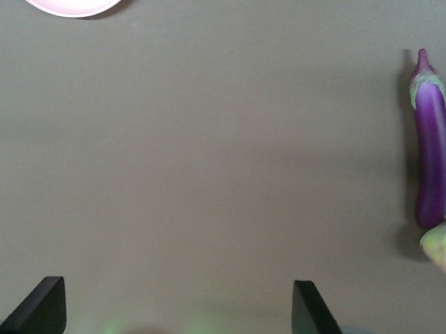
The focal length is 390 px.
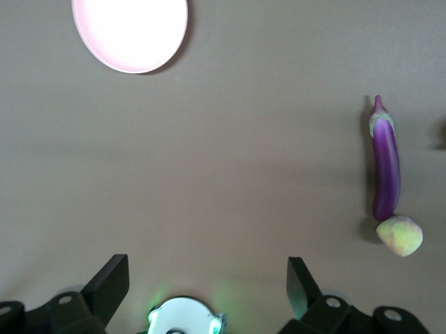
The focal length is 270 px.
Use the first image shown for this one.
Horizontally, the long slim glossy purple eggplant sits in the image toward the right.
